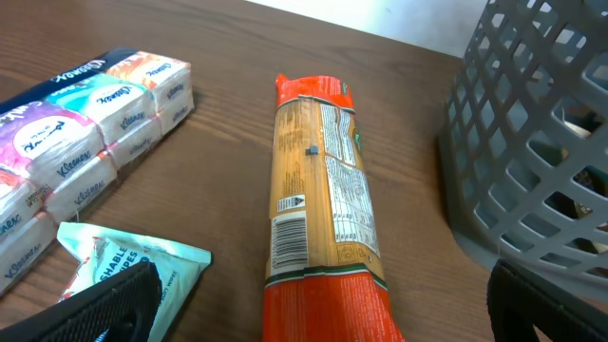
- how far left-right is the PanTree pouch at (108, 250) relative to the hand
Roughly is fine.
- Lining my fingers up with the PanTree pouch at (108, 250) takes a sideways move of 11 centimetres left.
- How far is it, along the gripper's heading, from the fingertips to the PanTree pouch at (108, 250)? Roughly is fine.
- The approach depth from the fingertips to the PanTree pouch at (108, 250) is about 6 centimetres.
